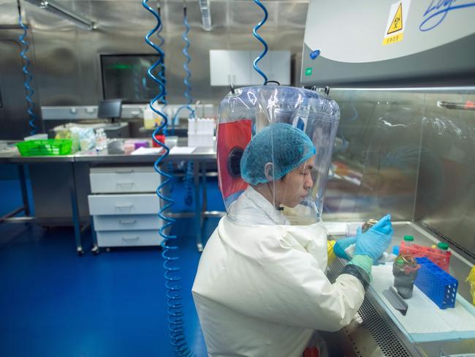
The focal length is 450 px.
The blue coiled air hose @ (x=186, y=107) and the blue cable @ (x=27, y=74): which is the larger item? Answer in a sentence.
When the blue coiled air hose @ (x=186, y=107) is compared to the blue cable @ (x=27, y=74), the one with the greater longest dimension is the blue coiled air hose.

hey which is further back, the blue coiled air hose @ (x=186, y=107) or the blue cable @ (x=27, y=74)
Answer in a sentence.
Ranking the blue coiled air hose @ (x=186, y=107) and the blue cable @ (x=27, y=74) by depth, the farther comes out as the blue cable.

